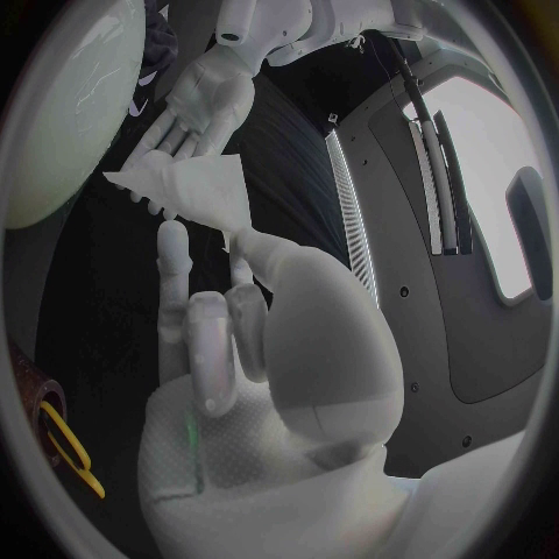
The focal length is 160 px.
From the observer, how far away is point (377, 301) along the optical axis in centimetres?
113.0

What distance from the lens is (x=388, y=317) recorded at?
101.1cm

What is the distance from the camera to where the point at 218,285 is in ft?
1.933

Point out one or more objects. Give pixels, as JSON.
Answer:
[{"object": "mask", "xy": [192, 188]}]
